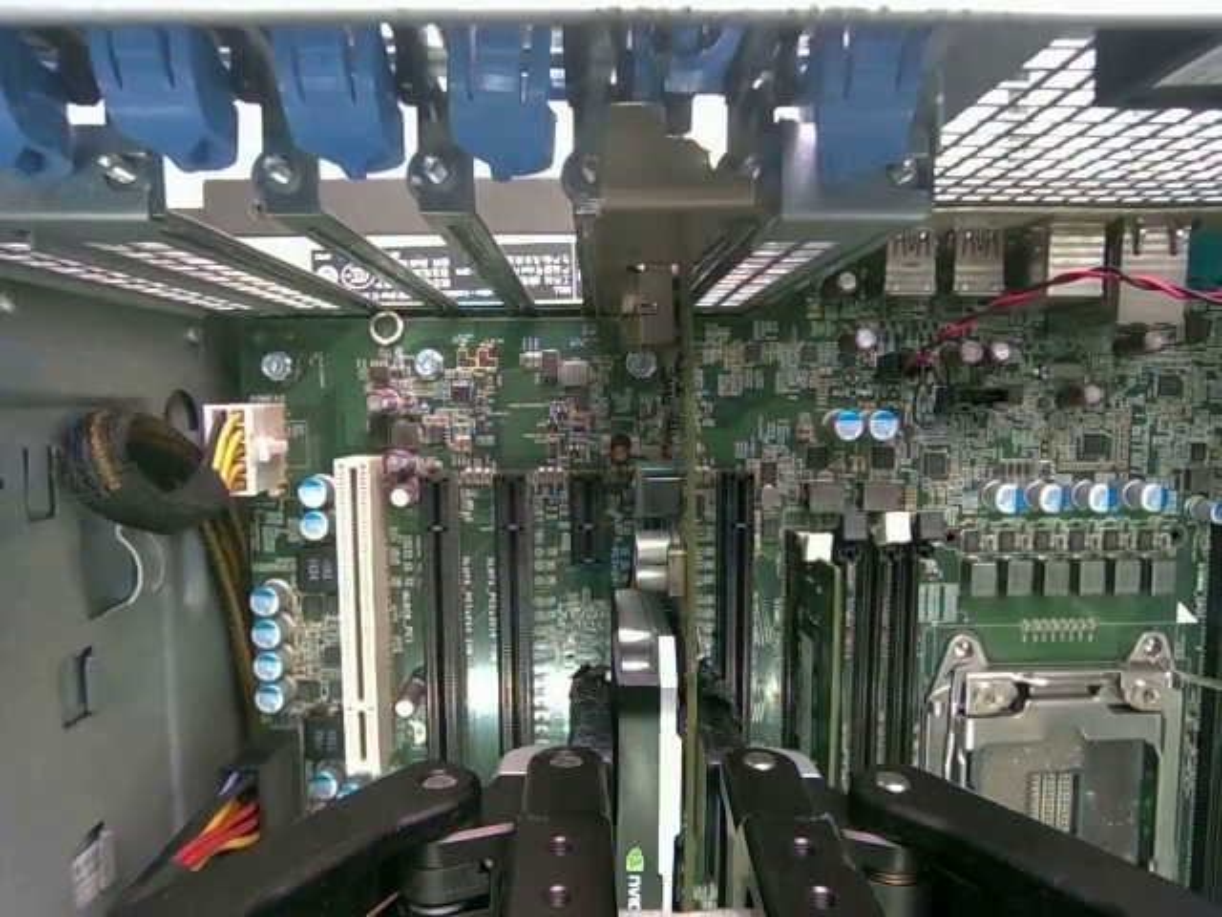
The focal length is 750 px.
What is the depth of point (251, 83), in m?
0.092
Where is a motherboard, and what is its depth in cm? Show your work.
Location: (951, 553)
Endpoints: (252, 533), (1207, 594)
Apparent size = sqrt((1207 - 252)**2 + (594 - 533)**2) = 957 px
Physical size ~ 27.4 cm
Distance from the camera = focal length * physical size / apparent size = 750 * 27.4 / 957 = 21.5 cm
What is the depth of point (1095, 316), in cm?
19.1
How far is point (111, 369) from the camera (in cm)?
16.2
